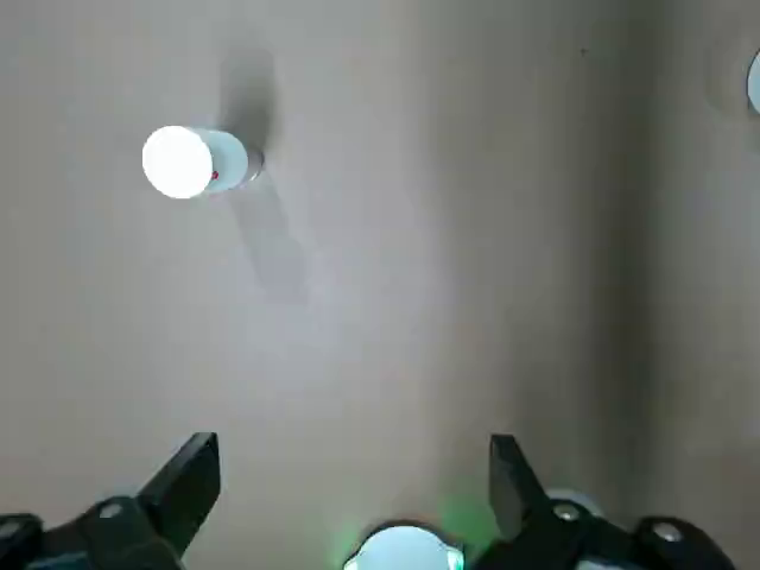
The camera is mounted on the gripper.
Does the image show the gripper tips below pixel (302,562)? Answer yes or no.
No.
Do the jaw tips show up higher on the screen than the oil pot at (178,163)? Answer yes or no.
No.
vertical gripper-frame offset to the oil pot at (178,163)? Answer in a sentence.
The vertical component of the oil pot at (178,163)'s offset from the gripper axis, in the wrist image, is 128 millimetres up.
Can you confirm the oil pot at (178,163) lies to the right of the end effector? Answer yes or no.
no
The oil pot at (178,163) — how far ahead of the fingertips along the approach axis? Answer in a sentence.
Ignoring sideways offset, the oil pot at (178,163) is ahead of the fingertips along the gripper's pointing direction by 243 millimetres.
